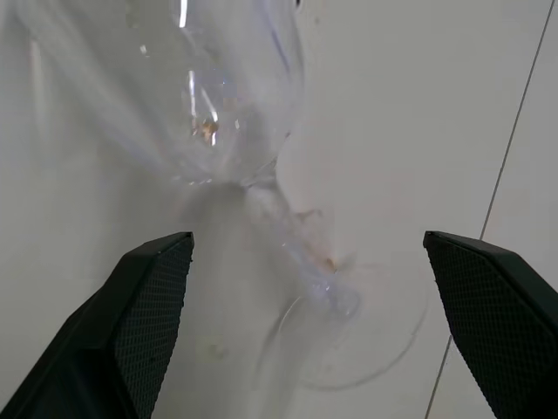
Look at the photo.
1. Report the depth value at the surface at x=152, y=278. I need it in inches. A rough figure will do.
3 inches.
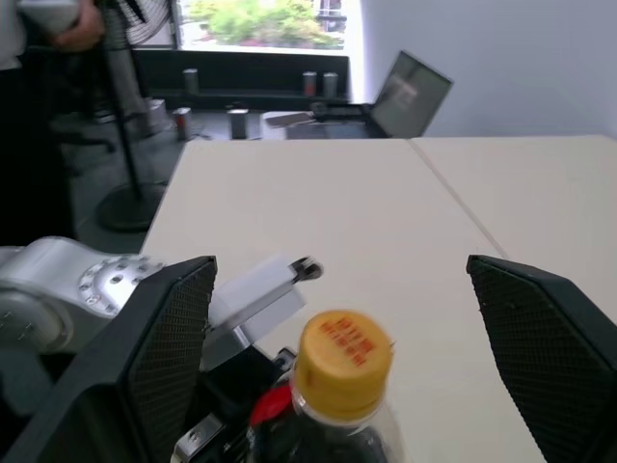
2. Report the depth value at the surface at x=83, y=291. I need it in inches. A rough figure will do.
8 inches.
